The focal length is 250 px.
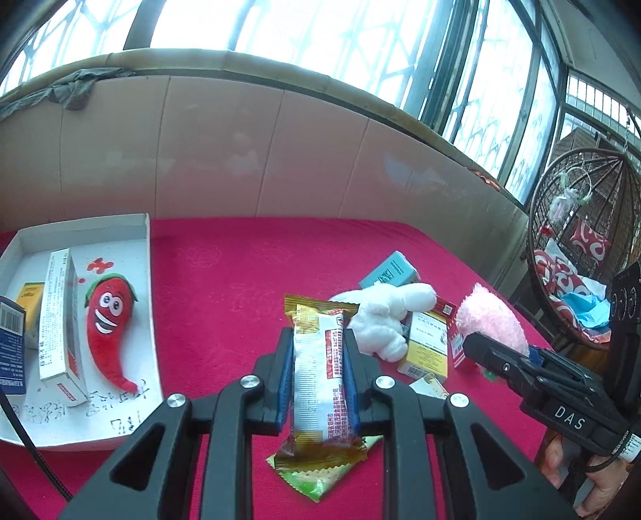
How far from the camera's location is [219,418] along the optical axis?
60 millimetres

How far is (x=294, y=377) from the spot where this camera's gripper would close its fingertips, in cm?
3.4

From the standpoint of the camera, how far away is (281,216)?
1.626 ft

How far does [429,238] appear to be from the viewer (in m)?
0.644

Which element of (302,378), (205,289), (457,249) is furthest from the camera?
(457,249)

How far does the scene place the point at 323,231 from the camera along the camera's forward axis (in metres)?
0.488

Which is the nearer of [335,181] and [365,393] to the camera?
[365,393]

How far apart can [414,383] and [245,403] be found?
0.187 metres

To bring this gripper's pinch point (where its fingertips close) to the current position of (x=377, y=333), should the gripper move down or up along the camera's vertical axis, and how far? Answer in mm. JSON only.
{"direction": "down", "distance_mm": 21}

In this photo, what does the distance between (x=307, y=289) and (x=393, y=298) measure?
0.124m

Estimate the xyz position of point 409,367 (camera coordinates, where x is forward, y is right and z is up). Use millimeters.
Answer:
(236, 97, -102)

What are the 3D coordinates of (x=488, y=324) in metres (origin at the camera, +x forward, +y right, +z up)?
(0.136, 0.116, -0.036)

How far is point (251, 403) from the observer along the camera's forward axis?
74 mm

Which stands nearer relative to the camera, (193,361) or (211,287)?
(193,361)

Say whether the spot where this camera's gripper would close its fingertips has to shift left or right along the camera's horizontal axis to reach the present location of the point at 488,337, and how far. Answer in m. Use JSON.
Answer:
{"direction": "right", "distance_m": 0.112}

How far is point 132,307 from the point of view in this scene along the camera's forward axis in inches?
7.35

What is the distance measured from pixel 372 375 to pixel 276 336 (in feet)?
0.571

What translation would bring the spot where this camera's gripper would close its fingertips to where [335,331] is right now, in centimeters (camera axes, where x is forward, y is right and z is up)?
(-1.6, 0.9, 0.7)

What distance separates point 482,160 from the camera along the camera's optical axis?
110.8 cm

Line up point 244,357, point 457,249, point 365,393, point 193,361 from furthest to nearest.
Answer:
point 457,249 > point 244,357 > point 193,361 > point 365,393

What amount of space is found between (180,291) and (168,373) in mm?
109

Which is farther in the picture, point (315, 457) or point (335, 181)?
point (335, 181)

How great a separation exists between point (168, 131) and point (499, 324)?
46.8 centimetres

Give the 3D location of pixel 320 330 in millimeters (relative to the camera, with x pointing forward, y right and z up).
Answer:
(115, 1, -28)

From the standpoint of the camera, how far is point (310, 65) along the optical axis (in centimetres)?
49.4

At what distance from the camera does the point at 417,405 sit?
0.220ft

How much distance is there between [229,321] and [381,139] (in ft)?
1.604
